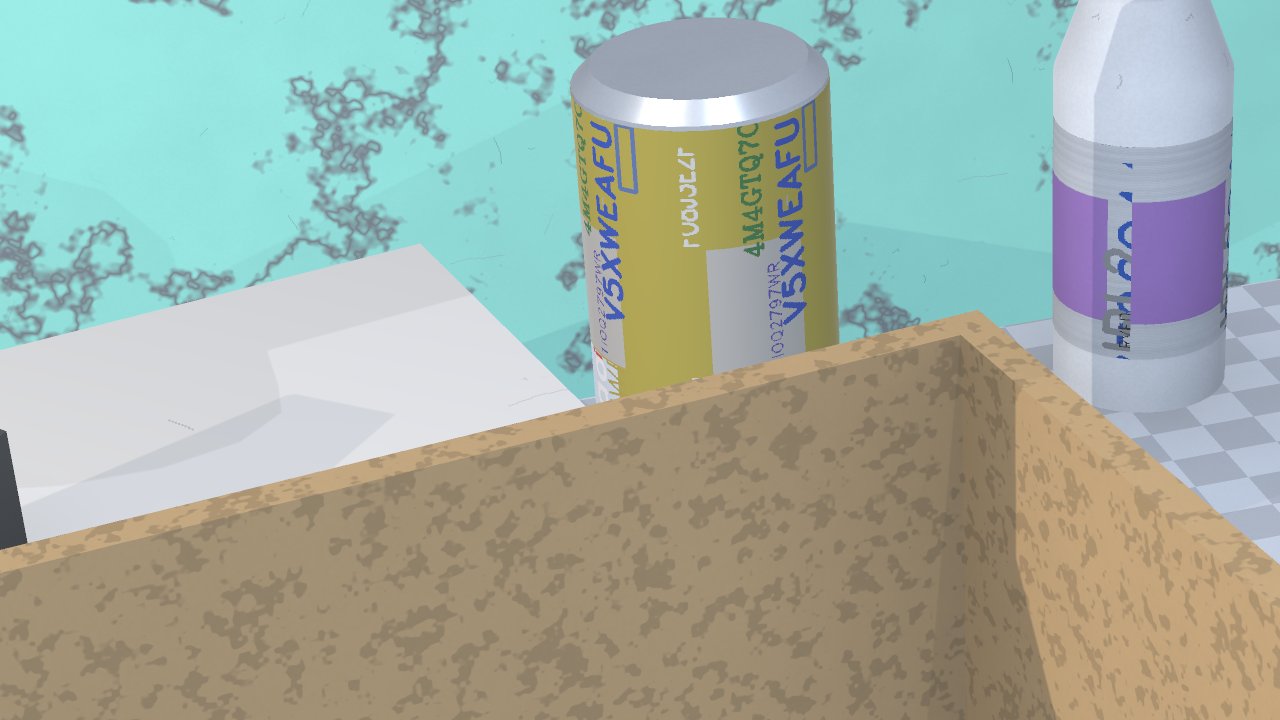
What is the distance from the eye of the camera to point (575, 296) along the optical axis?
37.67 inches

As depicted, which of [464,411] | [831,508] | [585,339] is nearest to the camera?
[831,508]

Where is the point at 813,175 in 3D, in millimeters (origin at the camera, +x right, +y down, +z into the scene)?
(35, -37, 586)

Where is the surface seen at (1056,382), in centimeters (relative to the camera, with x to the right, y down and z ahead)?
(5.5, 0.3, 38.3)

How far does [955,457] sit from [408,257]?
0.442 m

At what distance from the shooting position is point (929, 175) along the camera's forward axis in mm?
968

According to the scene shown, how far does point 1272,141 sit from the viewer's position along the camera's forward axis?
994mm

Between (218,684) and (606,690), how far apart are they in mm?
55

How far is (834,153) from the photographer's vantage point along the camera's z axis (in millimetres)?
956

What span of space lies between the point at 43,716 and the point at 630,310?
0.804 feet

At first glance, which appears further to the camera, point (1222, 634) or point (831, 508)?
point (831, 508)

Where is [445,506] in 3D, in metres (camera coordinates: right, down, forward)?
(-0.025, 0.019, 0.377)

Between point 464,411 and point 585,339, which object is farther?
point 585,339

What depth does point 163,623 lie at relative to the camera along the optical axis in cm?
36.8

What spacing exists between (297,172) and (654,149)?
1.178 feet

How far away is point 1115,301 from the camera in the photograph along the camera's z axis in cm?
71.0

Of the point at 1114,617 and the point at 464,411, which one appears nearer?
the point at 1114,617

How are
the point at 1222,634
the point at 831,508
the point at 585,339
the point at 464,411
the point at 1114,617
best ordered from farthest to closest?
the point at 585,339
the point at 464,411
the point at 831,508
the point at 1114,617
the point at 1222,634

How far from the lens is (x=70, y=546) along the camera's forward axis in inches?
14.23

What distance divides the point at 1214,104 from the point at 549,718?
347mm

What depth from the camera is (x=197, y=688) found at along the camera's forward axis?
374 mm

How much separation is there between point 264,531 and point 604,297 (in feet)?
0.780

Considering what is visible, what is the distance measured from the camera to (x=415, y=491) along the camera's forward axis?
0.374 meters
